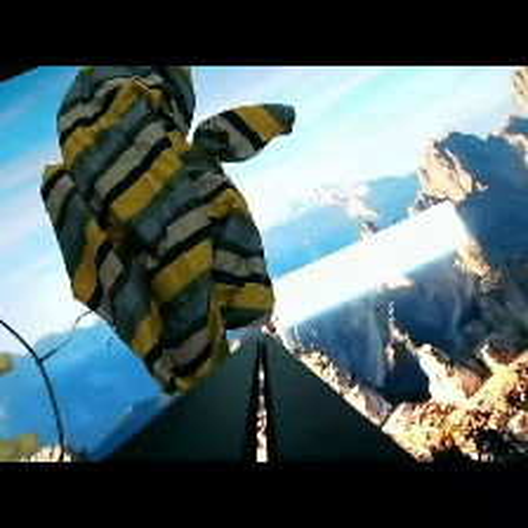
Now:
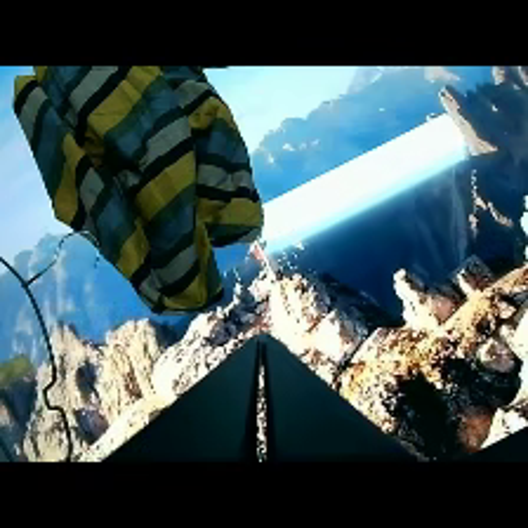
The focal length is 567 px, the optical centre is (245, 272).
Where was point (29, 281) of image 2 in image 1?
[42, 358]
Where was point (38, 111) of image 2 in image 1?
[65, 198]
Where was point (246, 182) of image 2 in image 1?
[259, 268]
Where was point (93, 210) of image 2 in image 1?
[111, 291]
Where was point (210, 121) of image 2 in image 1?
[227, 211]
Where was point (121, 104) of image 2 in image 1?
[143, 193]
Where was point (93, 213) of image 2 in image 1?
[111, 293]
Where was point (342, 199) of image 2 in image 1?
[351, 286]
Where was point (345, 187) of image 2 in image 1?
[354, 275]
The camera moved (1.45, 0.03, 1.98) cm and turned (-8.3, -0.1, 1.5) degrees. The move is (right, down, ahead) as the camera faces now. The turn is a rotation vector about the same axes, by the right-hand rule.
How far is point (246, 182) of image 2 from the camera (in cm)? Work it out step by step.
Same point in image 1: (259, 268)
Lens distortion: small
Corrected for the turn = (259, 268) rotated by (8.3, 0.1, -1.5) degrees = (259, 185)
Disparity in x = 259 − 246 = 13 px
Pixels from centre = 259 − 245 = 14 px
Depth = (focal length × move right − pixels from centre × move ahead) / disparity = (567 × 1.45 − 14 × 1.98) / 13 = (822.15 − 27.72) / 13 = 794.43 / 13 = 61.1 cm
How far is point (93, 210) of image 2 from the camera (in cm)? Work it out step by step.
Same point in image 1: (111, 291)
Lens distortion: small
Corrected for the turn = (111, 291) rotated by (8.3, 0.1, -1.5) degrees = (111, 212)
Disparity in x = 111 − 93 = 18 px
Pixels from centre = 111 − 245 = -134 px
Depth = (focal length × move right − pixels from centre × move ahead) / disparity = (567 × 1.45 − (-134) × 1.98) / 18 = (822.15 − (-265.32)) / 18 = 1087.47 / 18 = 60.4 cm
